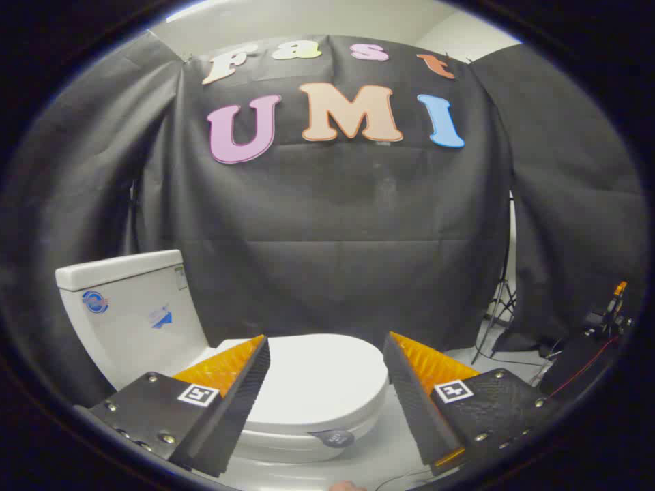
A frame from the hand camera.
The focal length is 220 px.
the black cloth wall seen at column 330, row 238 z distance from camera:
0.712 m
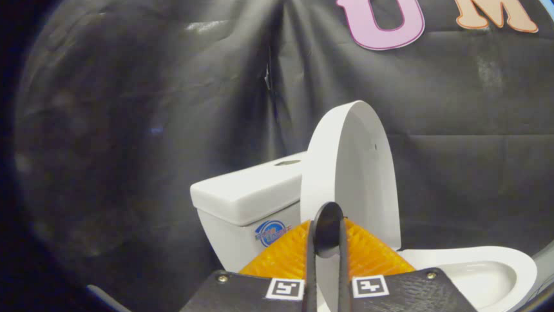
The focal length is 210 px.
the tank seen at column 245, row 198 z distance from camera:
0.211 m
